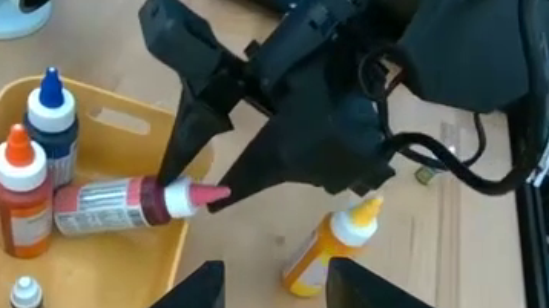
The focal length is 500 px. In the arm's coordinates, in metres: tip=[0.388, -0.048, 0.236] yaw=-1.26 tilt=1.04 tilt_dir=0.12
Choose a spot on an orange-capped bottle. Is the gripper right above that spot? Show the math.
Orange-capped bottle: at (20, 186)
Going straight down, the gripper lands: below the picture
Error right in the picture ~ -0.085 m
Error up in the picture ~ 0.123 m
Picture right, in the arm's axes = (cos(yaw), sin(yaw)) = (cos(-1.26), sin(-1.26)) = (0.306, -0.952)
Picture up, in the arm's axes = (-sin(yaw), cos(yaw)) = (0.952, 0.306)
Move = error right * picture right + error up * picture up = -0.085 * (0.306, -0.952) + 0.123 * (0.952, 0.306) = (0.091, 0.119) m
New position = tip + move = (0.388, -0.048) + (0.091, 0.119) = (0.479, 0.071) m
Distance to move = sqrt(0.091**2 + 0.119**2) = 0.150 m
Lined up (within 0.02 m)? 0.150 >= 0.02, so no
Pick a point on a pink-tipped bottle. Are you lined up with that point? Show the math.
Pink-tipped bottle: at (129, 203)
Going straight down, the gripper lands: below the picture
Error right in the picture ~ -0.022 m
Error up in the picture ~ 0.143 m
Picture right, in the arm's axes = (cos(yaw), sin(yaw)) = (cos(-1.26), sin(-1.26)) = (0.306, -0.952)
Picture up, in the arm's axes = (-sin(yaw), cos(yaw)) = (0.952, 0.306)
Move = error right * picture right + error up * picture up = -0.022 * (0.306, -0.952) + 0.143 * (0.952, 0.306) = (0.129, 0.065) m
New position = tip + move = (0.388, -0.048) + (0.129, 0.065) = (0.517, 0.017) m
Distance to move = sqrt(0.129**2 + 0.065**2) = 0.144 m
Lined up (within 0.02 m)? 0.144 >= 0.02, so no
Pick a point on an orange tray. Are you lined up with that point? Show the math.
Orange tray: at (106, 275)
Going straight down, the gripper lands: below the picture
Error right in the picture ~ -0.027 m
Error up in the picture ~ 0.121 m
Picture right, in the arm's axes = (cos(yaw), sin(yaw)) = (cos(-1.26), sin(-1.26)) = (0.306, -0.952)
Picture up, in the arm's axes = (-sin(yaw), cos(yaw)) = (0.952, 0.306)
Move = error right * picture right + error up * picture up = -0.027 * (0.306, -0.952) + 0.121 * (0.952, 0.306) = (0.107, 0.063) m
New position = tip + move = (0.388, -0.048) + (0.107, 0.063) = (0.495, 0.015) m
Distance to move = sqrt(0.107**2 + 0.063**2) = 0.124 m
Lined up (within 0.02 m)? 0.124 >= 0.02, so no
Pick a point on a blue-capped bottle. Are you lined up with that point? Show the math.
Blue-capped bottle: at (51, 103)
Going straight down, the gripper lands: below the picture
Error right in the picture ~ -0.079 m
Error up in the picture ~ 0.170 m
Picture right, in the arm's axes = (cos(yaw), sin(yaw)) = (cos(-1.26), sin(-1.26)) = (0.306, -0.952)
Picture up, in the arm's axes = (-sin(yaw), cos(yaw)) = (0.952, 0.306)
Move = error right * picture right + error up * picture up = -0.079 * (0.306, -0.952) + 0.170 * (0.952, 0.306) = (0.138, 0.127) m
New position = tip + move = (0.388, -0.048) + (0.138, 0.127) = (0.526, 0.079) m
Distance to move = sqrt(0.138**2 + 0.127**2) = 0.188 m
Lined up (within 0.02 m)? 0.188 >= 0.02, so no
